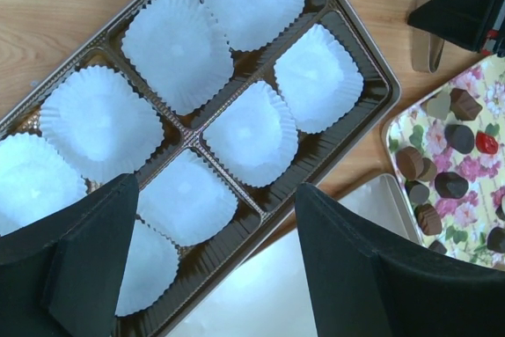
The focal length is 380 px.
From the camera's view, to reach the paper cup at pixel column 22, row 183, which way must the tray at pixel column 211, row 258 travel horizontally?
left
On screen, must the paper cup move down or up to reach the tray at pixel column 211, row 258?
down
